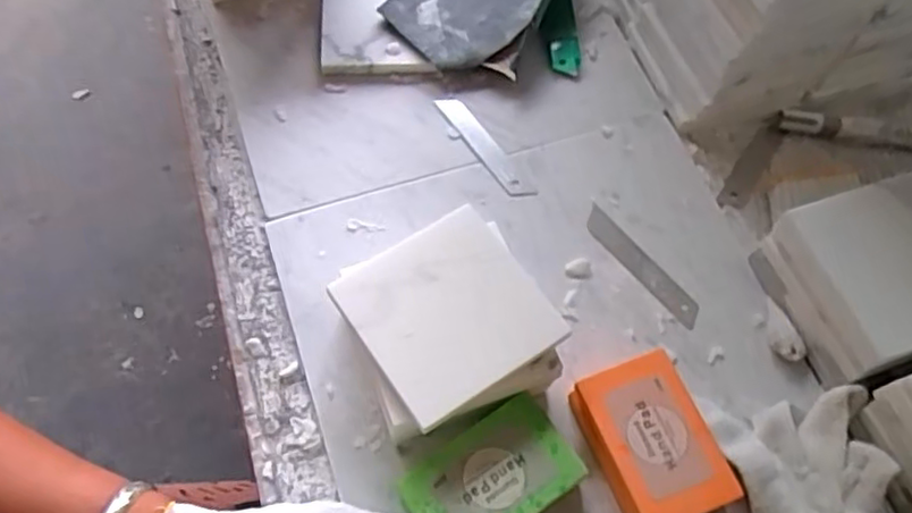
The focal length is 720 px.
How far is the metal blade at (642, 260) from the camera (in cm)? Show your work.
Opposite edges: (589, 214), (696, 321)
Physical span ~ 10.2 cm
Apparent span = sqrt((696 - 589)**2 + (321 - 214)**2) = 151 px
Distance = focal length * physical span / apparent span = 720 * 10.2 / 151 = 48.6 cm
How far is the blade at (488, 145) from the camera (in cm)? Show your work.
Opposite edges: (442, 99), (527, 196)
Physical span ~ 9.3 cm
Apparent span = sqrt((527 - 442)**2 + (196 - 99)**2) = 129 px
Distance = focal length * physical span / apparent span = 720 * 9.3 / 129 = 51.9 cm
